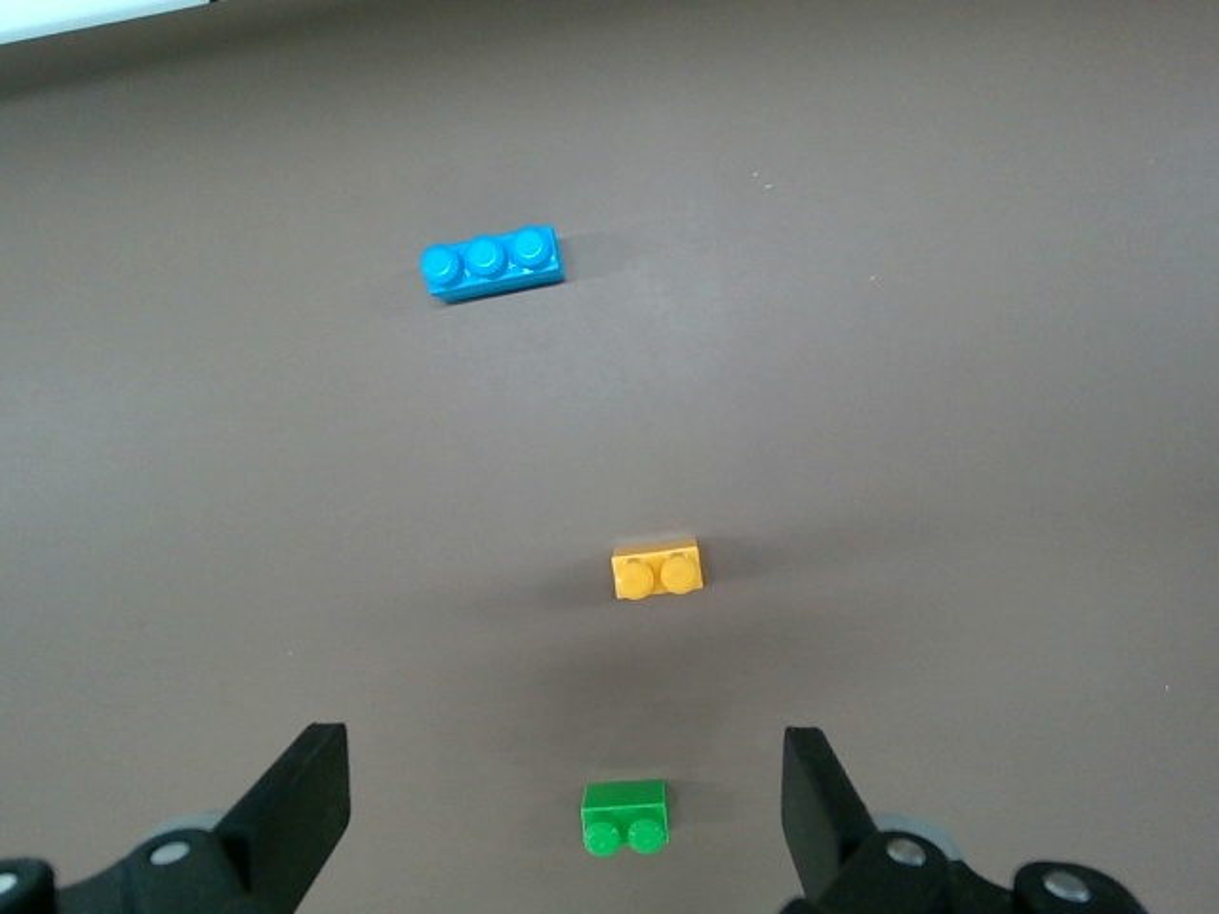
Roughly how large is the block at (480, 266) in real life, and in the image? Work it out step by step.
True size ≈ 9.5 cm
Endpoints: (424, 278), (558, 251)
Size in the image = √((558 - 424)² + (278 - 251)²) = 137 px
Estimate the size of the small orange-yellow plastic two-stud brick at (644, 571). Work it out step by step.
True size ≈ 6.1 cm
Endpoints: (613, 575), (700, 564)
Size in the image = √((700 - 613)² + (575 - 564)²) = 88 px
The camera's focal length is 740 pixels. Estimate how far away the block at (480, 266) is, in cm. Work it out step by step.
Depth = focal length · true size / size in the image = 740 · 9.5 / 137 = 51.3 cm
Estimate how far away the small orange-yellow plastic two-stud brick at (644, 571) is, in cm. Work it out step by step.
Depth = focal length · true size / size in the image = 740 · 6.1 / 88 = 51.3 cm
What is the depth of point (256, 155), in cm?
55.3
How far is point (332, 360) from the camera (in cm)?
56.3
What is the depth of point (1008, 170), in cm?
53.3
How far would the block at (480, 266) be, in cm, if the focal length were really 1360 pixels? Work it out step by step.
Depth = focal length · true size / size in the image = 1360 · 9.5 / 137 = 94.3 cm
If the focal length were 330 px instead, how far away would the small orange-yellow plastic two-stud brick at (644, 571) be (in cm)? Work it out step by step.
Depth = focal length · true size / size in the image = 330 · 6.1 / 88 = 22.9 cm
